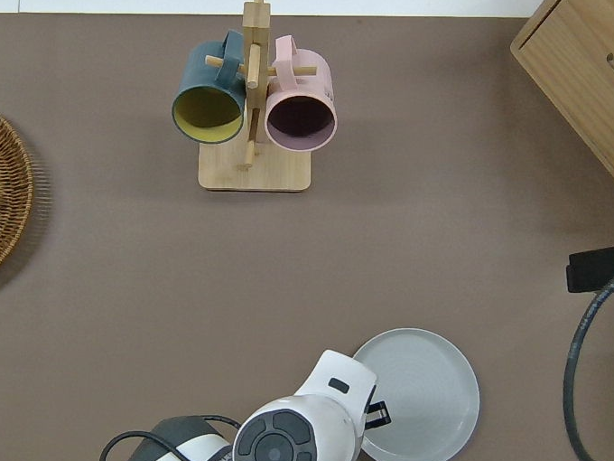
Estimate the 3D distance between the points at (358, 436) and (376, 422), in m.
0.127
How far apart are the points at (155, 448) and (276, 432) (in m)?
0.129
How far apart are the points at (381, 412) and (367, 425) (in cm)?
2.7
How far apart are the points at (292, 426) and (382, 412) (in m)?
0.263
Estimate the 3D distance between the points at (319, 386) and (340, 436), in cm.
9.3
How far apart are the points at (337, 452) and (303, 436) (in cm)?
5.0
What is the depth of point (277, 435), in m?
0.510
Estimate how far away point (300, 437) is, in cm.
50.8
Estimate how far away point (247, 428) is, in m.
0.519
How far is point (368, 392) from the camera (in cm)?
64.2
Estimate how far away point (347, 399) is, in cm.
63.9
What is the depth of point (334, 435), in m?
0.542
